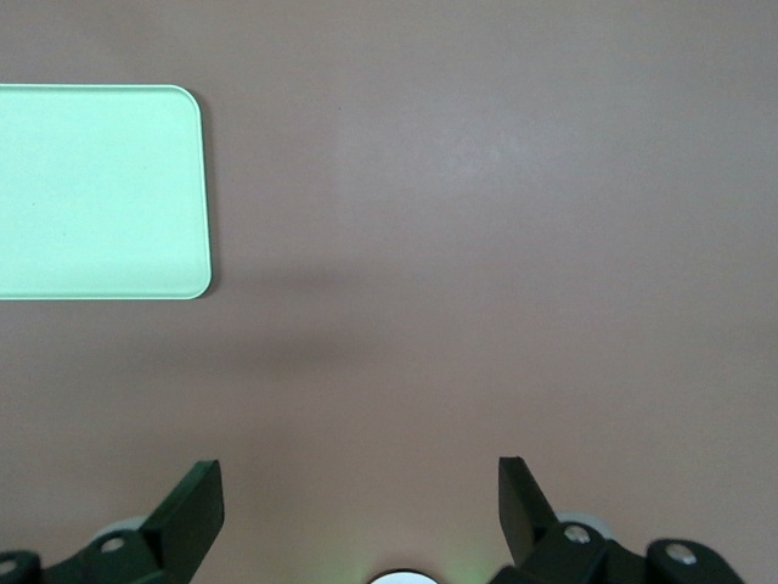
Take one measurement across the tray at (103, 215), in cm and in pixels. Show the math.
Real size ≈ 26.8 cm
Edge pixels: (105, 85), (105, 298)
Size in pixels = 298 - 85 = 213 px
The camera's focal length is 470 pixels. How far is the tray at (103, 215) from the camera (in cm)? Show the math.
Depth = focal length · real size / size in pixels = 470 · 26.8 / 213 = 59.1 cm
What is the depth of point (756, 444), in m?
0.667
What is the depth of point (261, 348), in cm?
63.7
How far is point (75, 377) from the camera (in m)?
0.643
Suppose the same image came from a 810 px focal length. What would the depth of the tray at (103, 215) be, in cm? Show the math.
Depth = focal length · real size / size in pixels = 810 · 26.8 / 213 = 101.9 cm
